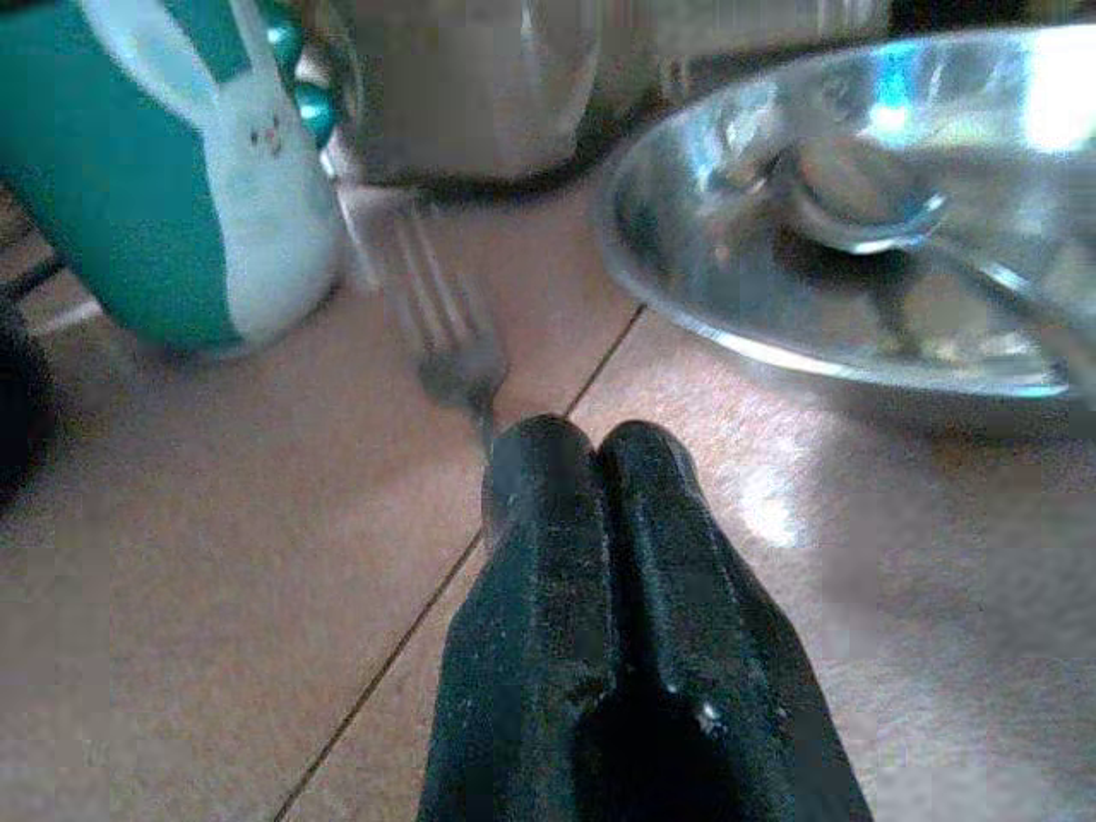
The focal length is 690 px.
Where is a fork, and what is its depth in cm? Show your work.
Position in the image: (442, 315)
Endpoints: (406, 343), (488, 309)
Size in the image = sqrt((488 - 406)**2 + (343 - 309)**2) = 89 px
Real size ~ 2.6 cm
Depth = focal length * real size / size in the image = 690 * 2.6 / 89 = 20.2 cm
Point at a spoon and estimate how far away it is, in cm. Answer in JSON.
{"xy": [858, 201], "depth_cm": 17.4}
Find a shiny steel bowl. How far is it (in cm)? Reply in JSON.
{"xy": [887, 334], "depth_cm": 15.4}
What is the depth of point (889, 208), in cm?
17.1
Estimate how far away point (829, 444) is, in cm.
13.6
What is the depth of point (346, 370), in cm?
19.8
